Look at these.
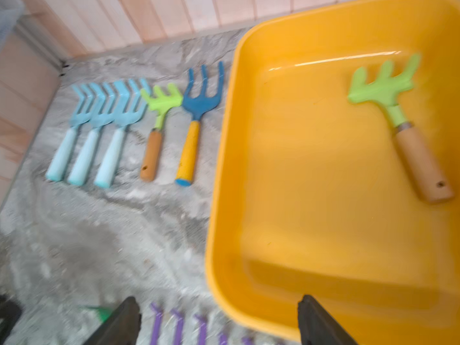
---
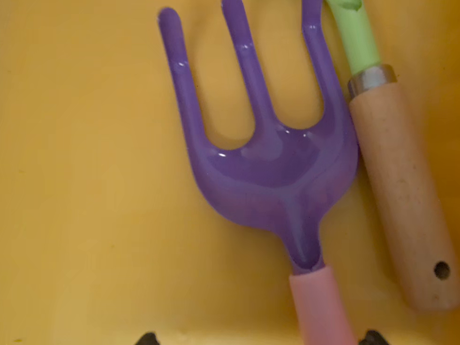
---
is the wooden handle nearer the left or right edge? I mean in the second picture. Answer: right
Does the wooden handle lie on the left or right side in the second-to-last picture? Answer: right
